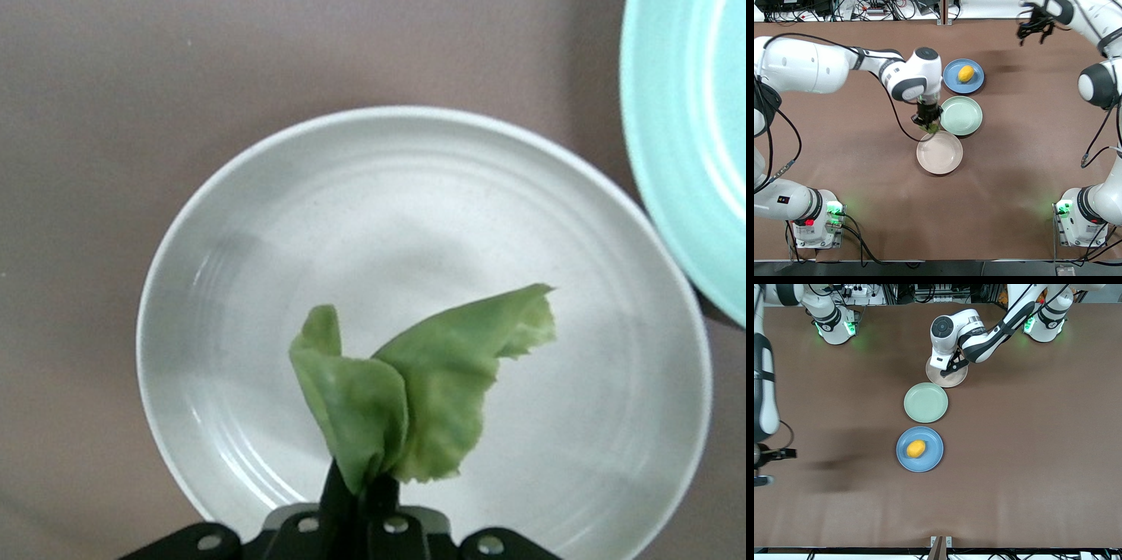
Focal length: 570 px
camera-to-point at (x=455, y=392) distance (cm) = 13.0
camera-to-lettuce near (x=421, y=383) distance (cm) = 13.0
camera-to-point at (x=282, y=176) distance (cm) = 18.7
camera-to-point at (x=289, y=19) distance (cm) = 18.4
